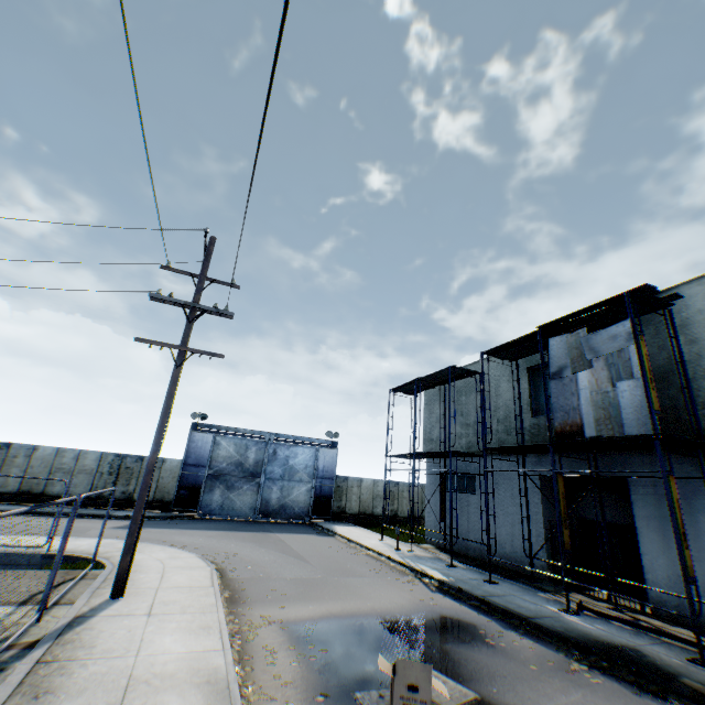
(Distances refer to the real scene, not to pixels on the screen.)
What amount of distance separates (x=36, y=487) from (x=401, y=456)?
73.7 ft

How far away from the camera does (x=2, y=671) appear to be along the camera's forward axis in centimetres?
496

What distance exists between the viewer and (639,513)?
1148 cm

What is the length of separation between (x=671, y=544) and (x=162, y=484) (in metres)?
26.7

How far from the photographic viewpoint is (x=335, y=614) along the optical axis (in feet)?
29.0

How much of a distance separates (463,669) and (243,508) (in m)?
22.2

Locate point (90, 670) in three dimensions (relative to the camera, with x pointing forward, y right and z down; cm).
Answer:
(518, -384, 467)

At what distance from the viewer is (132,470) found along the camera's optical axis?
937 inches

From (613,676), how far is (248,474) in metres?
23.7

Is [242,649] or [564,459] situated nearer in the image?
[242,649]

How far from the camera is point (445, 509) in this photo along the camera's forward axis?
18891mm

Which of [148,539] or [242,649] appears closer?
[242,649]

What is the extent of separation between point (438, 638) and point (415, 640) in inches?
24.6

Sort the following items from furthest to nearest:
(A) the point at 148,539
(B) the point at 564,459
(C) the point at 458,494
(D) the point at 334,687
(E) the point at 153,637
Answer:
(C) the point at 458,494 → (A) the point at 148,539 → (B) the point at 564,459 → (E) the point at 153,637 → (D) the point at 334,687

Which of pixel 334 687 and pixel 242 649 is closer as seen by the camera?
pixel 334 687

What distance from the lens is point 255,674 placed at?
584 centimetres

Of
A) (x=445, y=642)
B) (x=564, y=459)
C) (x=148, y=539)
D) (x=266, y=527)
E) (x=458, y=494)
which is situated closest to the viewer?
(x=445, y=642)

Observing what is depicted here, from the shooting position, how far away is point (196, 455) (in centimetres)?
2544

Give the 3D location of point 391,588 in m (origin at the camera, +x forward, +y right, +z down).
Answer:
(11.51, 1.28, 7.71)

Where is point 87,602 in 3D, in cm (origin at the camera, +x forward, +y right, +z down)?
(763, -574, 540)

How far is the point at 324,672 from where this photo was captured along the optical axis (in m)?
6.10

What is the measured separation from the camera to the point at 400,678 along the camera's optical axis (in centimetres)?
502

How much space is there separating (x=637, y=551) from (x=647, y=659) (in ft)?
21.9
